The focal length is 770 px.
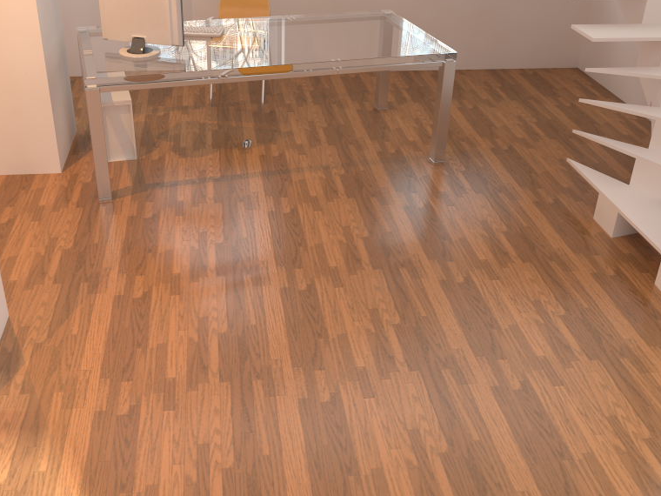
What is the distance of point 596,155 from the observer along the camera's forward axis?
5.34m

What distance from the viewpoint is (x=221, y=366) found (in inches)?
129

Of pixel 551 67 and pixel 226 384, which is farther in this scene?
pixel 551 67

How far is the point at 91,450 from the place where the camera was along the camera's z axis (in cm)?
283

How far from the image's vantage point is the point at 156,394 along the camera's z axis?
310cm

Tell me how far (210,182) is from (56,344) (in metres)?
1.71

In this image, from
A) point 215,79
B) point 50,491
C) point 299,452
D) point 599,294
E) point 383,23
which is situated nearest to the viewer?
point 50,491

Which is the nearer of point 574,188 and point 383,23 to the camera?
point 574,188

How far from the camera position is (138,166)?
4929 mm

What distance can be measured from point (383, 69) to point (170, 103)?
1994 millimetres

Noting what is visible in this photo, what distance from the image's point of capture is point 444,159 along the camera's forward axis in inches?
202

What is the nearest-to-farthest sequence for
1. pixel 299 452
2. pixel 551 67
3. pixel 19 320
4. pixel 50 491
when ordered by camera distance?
pixel 50 491
pixel 299 452
pixel 19 320
pixel 551 67

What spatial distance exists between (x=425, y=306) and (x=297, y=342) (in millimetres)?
674

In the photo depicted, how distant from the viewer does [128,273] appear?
12.6 feet

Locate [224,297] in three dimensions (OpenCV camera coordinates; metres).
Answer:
(-0.51, 0.24, 3.71)

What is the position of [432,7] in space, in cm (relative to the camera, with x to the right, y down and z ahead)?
(87, -205, 656)

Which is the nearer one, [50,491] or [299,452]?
[50,491]

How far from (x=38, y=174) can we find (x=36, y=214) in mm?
541

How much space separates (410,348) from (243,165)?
6.78 feet

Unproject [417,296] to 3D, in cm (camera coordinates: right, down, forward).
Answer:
(42, 23, 378)

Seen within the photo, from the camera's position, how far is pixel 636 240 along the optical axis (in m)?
4.34

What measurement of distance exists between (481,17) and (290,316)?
13.5ft

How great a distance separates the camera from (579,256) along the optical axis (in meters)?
4.17
